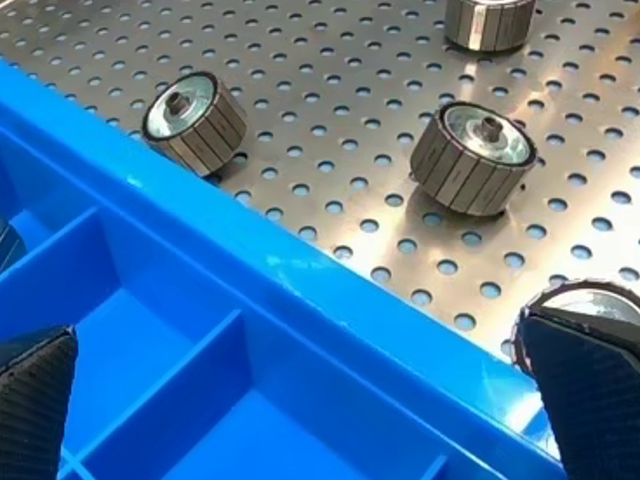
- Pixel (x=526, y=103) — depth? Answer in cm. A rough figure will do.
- Roughly 29 centimetres from the viewpoint.
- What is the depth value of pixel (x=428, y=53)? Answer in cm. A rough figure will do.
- 31 centimetres or so.
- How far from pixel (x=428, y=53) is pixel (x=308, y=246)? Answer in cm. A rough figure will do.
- Straight line: 19 centimetres.
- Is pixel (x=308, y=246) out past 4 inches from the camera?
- Yes
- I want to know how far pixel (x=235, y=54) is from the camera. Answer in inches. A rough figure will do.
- Pixel (x=235, y=54) sits about 12 inches away.
